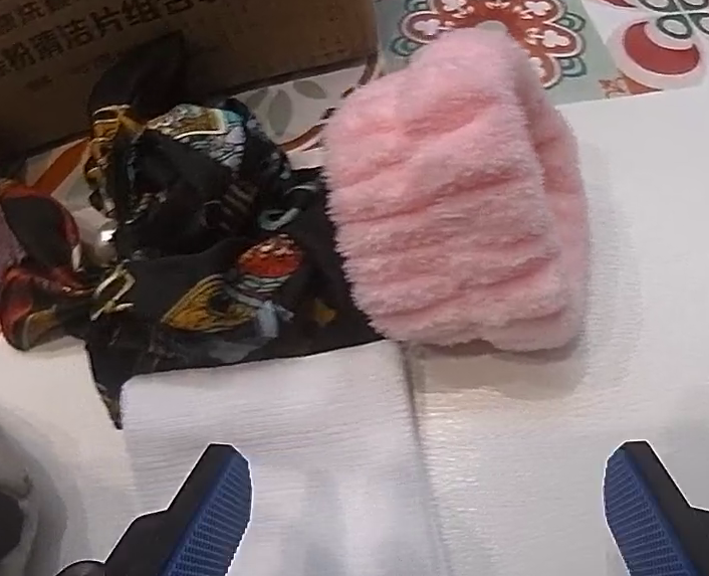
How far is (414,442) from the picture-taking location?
0.548 ft

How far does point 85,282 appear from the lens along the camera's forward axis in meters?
0.206

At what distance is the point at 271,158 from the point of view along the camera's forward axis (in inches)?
7.79

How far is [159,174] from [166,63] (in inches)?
2.03

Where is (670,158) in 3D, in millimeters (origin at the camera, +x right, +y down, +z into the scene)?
(112, -47, 198)

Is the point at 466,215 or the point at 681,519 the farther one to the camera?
the point at 466,215

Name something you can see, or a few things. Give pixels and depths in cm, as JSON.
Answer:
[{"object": "pink fluffy roll", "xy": [458, 199], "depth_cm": 13.9}, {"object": "white cloth", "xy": [307, 481], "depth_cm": 16.7}]

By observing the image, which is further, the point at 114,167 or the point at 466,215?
the point at 114,167

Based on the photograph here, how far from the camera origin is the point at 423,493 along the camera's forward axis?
0.161 meters

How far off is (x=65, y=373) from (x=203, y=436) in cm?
7.9

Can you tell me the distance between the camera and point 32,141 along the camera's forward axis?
0.881 feet

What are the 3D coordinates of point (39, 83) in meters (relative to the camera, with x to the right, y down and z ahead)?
(-0.141, -0.088, 0.238)

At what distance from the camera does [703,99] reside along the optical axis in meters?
0.207

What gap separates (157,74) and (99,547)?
163 millimetres

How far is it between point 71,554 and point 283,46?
0.672ft

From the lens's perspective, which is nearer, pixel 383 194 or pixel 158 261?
pixel 383 194

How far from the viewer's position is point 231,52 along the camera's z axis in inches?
9.39

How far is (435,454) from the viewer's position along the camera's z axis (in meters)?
0.169
